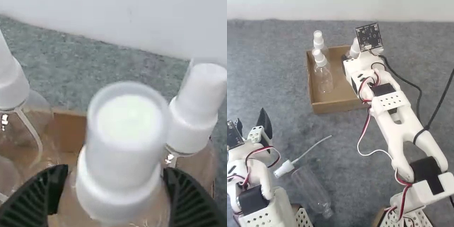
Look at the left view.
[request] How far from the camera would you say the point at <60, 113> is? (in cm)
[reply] That's 25.6 centimeters.
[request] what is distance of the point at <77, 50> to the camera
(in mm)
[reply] The camera is 364 millimeters from the point at <77, 50>.
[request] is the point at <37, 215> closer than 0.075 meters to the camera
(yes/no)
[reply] No.
